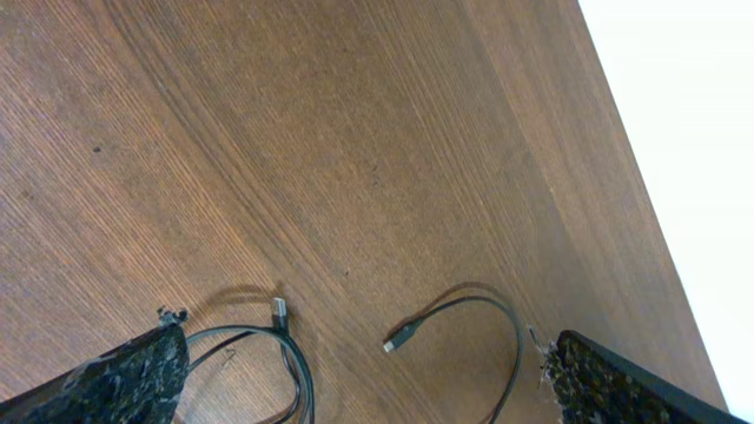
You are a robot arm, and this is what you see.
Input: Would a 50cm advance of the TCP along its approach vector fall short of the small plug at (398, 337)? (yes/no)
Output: No.
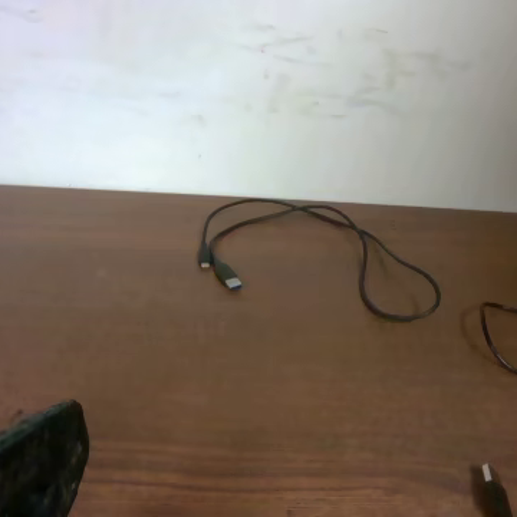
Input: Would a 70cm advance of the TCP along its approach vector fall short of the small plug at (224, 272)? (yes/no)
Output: No.
